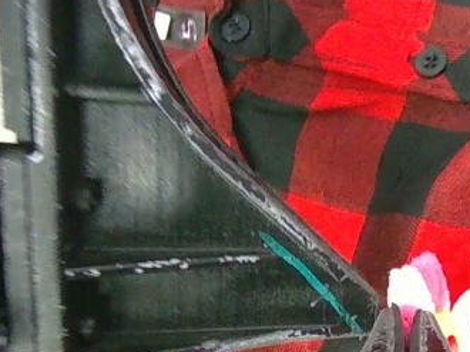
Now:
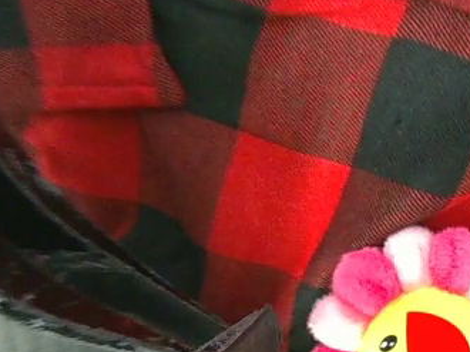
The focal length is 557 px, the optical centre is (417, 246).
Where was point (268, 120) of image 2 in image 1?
[308, 183]
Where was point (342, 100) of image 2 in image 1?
[358, 166]
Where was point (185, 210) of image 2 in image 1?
hidden
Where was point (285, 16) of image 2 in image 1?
[322, 112]
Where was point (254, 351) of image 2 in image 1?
on the gripper
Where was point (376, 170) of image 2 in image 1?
[378, 213]
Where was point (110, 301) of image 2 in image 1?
moved
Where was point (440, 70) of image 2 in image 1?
[423, 141]
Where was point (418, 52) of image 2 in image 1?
[408, 129]
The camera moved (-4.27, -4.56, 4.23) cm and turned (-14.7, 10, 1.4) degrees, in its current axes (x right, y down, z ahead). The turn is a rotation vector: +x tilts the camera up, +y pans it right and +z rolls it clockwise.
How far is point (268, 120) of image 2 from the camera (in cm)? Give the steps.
In image 1: (308, 183)
Lens distortion: small
Without the rotation = (308, 183) rotated by (14.7, -10, -1.4) degrees = (187, 27)
Shift in y = 27 − 120 = -93 px
Pixels from centre = 27 − 246 = -219 px
Depth = (focal length × move down − pixels from centre × move ahead) ÷ shift = (557 × (-4.56) − (-219) × 4.23) ÷ (-93) = (-2539.92 − (-926.37)) ÷ (-93) = -1613.55 ÷ (-93) = 17.3 cm
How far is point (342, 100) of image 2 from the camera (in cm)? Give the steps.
In image 1: (358, 166)
Lens distortion: small
Without the rotation = (358, 166) rotated by (14.7, -10, -1.4) degrees = (244, 8)
Shift in x = 244 − 342 = -98 px
Pixels from centre = 244 − 417 = -173 px
Depth = (focal length × move right − pixels from centre × move ahead) ÷ shift = (557 × (-4.27) − (-173) × 4.23) ÷ (-98) = (-2378.39 − (-731.79)) ÷ (-98) = -1646.6 ÷ (-98) = 16.8 cm
